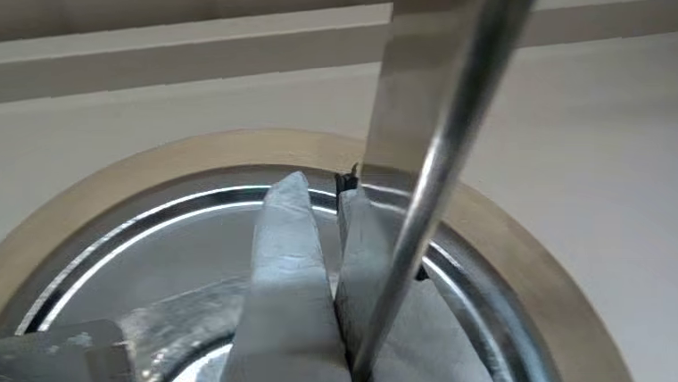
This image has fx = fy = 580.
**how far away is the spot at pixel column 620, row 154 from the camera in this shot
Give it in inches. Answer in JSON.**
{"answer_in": 13}

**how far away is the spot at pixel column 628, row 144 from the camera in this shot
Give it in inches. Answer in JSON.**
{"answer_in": 13}

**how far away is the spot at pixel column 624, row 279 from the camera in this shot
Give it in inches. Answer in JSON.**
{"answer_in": 11}

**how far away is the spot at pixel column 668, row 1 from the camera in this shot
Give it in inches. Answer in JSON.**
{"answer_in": 13}

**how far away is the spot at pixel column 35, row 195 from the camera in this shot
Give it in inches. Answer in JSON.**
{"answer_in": 11}

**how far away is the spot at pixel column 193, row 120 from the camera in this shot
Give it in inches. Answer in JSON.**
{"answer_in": 12}

